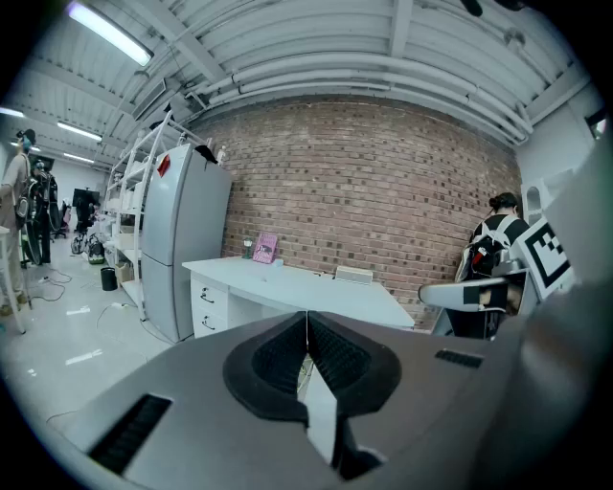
The range offset of the spot at pixel (397, 264) beyond the spot at pixel (361, 294) is 29.8 cm.
Going straight from the spot at pixel (273, 198) to the spot at pixel (314, 117) covers 91.8 cm.
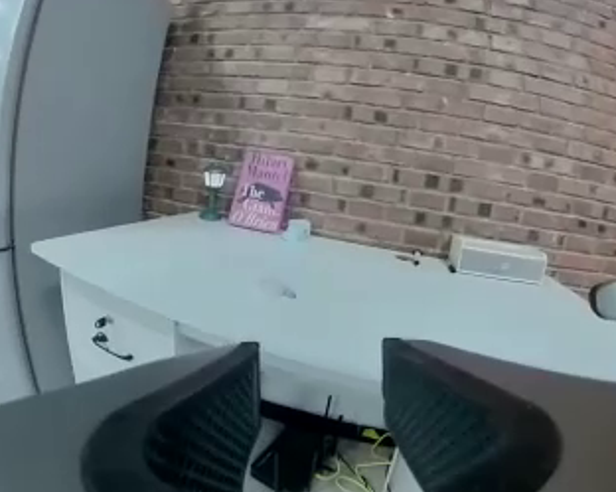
Going straight from the spot at pixel (224, 91) to the spot at pixel (573, 251) covers 130.1 cm.
